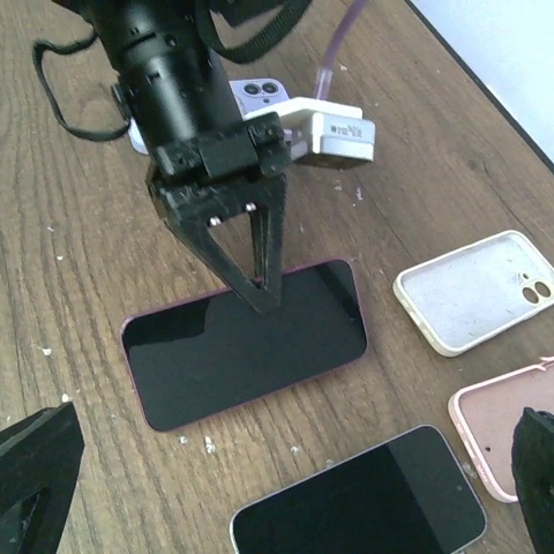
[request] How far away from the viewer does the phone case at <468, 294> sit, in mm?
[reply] It's roughly 367 mm from the lens.
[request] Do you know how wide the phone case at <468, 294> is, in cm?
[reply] Somewhere near 7.6 cm.
